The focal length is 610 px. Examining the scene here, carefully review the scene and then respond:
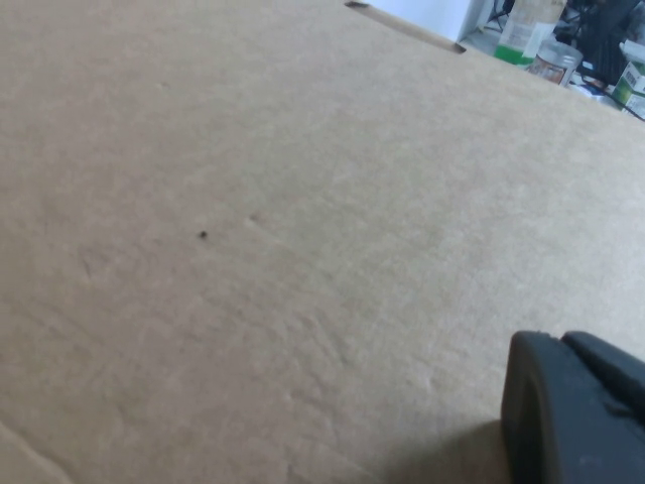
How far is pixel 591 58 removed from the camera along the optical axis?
7.353 feet

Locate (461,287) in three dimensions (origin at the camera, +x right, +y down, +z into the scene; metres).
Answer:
(0.035, 0.009, 0.147)

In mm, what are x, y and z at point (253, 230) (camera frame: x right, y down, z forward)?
(-15, -5, 151)

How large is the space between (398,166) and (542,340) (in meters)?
0.09

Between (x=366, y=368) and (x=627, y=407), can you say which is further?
(x=366, y=368)

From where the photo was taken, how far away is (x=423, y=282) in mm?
146

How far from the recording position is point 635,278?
16.2cm

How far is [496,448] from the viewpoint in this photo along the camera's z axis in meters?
0.11

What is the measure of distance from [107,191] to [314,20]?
154 mm

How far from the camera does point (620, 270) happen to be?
16.4cm

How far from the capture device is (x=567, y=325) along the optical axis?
5.64 inches

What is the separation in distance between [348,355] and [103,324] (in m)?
0.05

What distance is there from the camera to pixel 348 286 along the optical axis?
141mm

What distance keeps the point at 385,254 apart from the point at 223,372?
0.05 m

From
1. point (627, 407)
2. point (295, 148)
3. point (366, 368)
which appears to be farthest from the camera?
point (295, 148)

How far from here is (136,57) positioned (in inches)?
8.37

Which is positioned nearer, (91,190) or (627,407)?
(627,407)

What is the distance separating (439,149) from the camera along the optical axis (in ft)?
0.65

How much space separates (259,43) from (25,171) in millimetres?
117

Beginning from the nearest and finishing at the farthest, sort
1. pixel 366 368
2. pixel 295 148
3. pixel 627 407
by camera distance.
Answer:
pixel 627 407 < pixel 366 368 < pixel 295 148

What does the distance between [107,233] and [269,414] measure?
0.06m

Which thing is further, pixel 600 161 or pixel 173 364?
pixel 600 161

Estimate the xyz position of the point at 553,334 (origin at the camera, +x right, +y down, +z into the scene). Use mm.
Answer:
(54, 19, 140)
